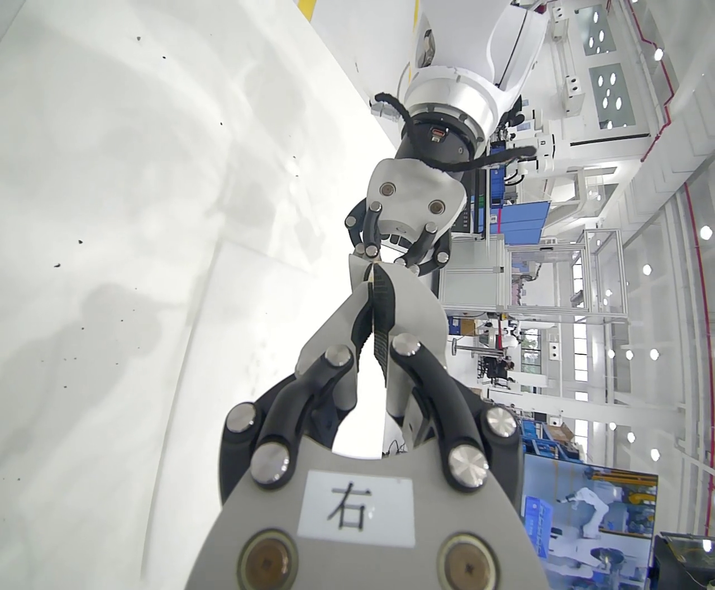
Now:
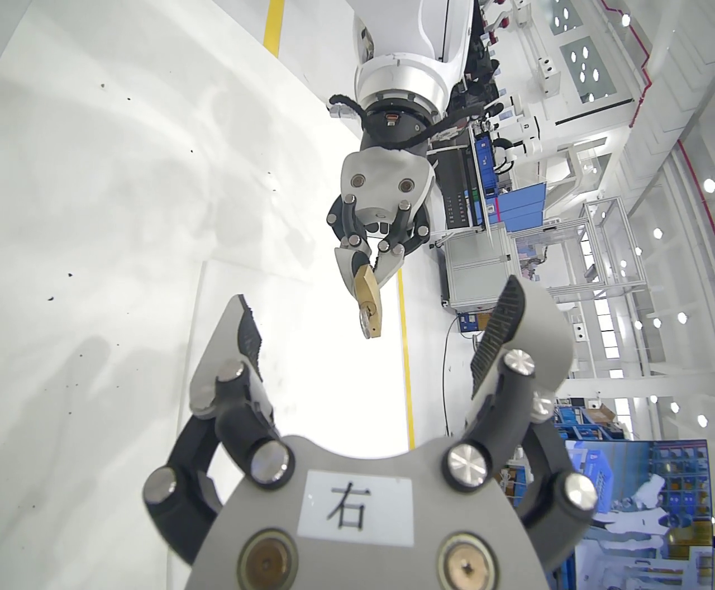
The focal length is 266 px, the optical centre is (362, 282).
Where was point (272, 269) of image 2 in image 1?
[281, 256]
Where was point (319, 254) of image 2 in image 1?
[327, 250]
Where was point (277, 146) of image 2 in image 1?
[303, 130]
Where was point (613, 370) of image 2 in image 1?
[579, 392]
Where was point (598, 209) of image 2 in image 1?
[595, 236]
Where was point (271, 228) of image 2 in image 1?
[285, 215]
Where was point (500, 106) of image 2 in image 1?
[521, 117]
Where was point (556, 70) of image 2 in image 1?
[581, 90]
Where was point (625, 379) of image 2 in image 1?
[589, 403]
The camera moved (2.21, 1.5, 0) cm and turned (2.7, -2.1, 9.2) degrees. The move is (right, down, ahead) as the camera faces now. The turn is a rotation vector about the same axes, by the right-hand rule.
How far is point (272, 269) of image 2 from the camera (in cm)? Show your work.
In image 1: (281, 256)
Lens distortion: small
With the camera's turn undone = (281, 256) rotated by (-2.7, 2.1, -9.2) degrees = (290, 281)
Parallax in x = 290 - 272 = 18 px
Pixels from centre = 290 - 362 = -72 px
Depth = (focal length · move right - pixels from centre · move ahead) / parallax = (266 · 2.21 - (-72) · 0) / 18 = (587.86 - 0) / 18 = 587.86 / 18 = 32.7 cm
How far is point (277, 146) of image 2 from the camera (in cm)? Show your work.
In image 1: (303, 130)
Lens distortion: small
With the camera's turn undone = (303, 130) rotated by (-2.7, 2.1, -9.2) degrees = (293, 158)
Parallax in x = 293 - 277 = 16 px
Pixels from centre = 293 - 362 = -69 px
Depth = (focal length · move right - pixels from centre · move ahead) / parallax = (266 · 2.21 - (-69) · 0) / 16 = (587.86 - 0) / 16 = 587.86 / 16 = 36.7 cm
